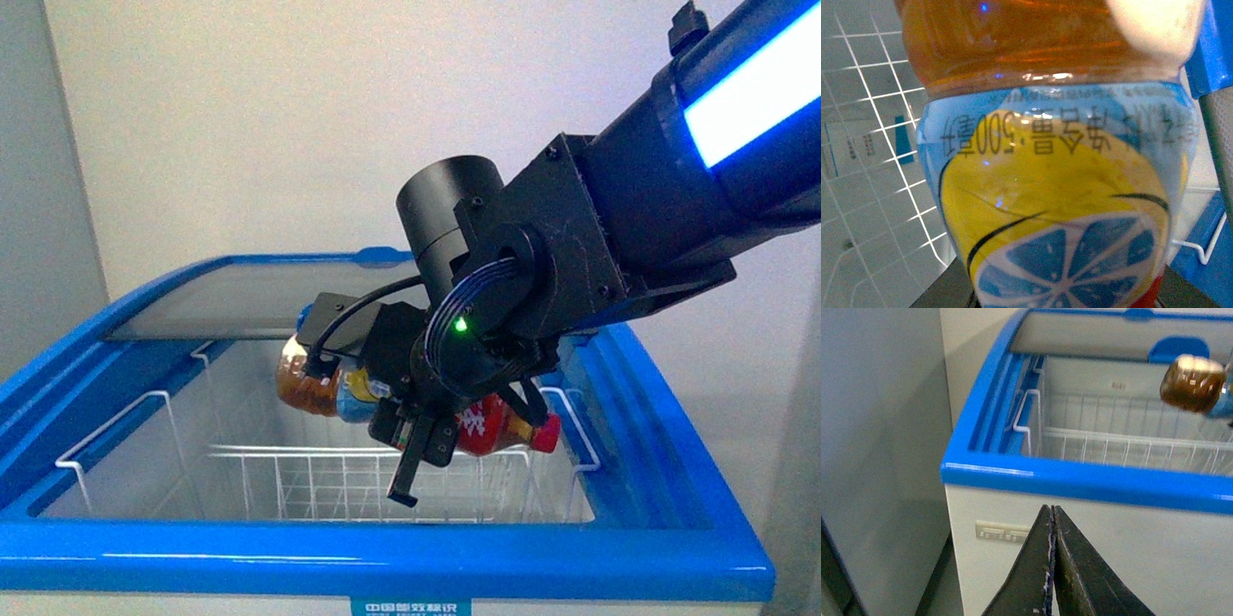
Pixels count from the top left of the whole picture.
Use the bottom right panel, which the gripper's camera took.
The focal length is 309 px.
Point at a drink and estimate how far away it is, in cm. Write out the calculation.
Pixel: (1192, 383)
Edges: (1166, 373), (1219, 393)
Size in the image = √((1219 - 1166)² + (393 - 373)²) = 57 px
Physical size ≈ 5.6 cm
Distance = focal length × physical size / size in the image = 309 × 5.6 / 57 = 30.4 cm
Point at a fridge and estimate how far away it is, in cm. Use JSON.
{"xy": [1100, 482], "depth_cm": 26.0}
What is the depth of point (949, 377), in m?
0.890
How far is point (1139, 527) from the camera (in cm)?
28.4
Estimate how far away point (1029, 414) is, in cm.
45.0
